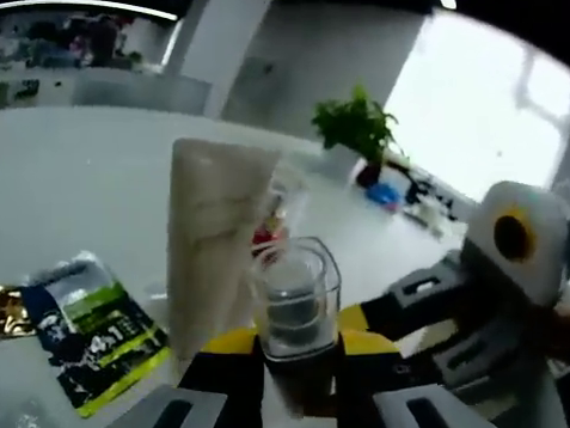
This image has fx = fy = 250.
Question: Checking: how far is the spot at (256,44) from the spot at (342,151), in cm?
Answer: 287.5 cm

Question: Give the depth of the spot at (281,216) relative to the camera. Measure in cm.
Answer: 15.1 cm

Question: Give the depth of the spot at (140,201) relative to the camera. Measure in cm.
Answer: 35.5 cm

Question: From where this photo was taken, how far away is the spot at (75,170), in cm?
Answer: 34.7 cm

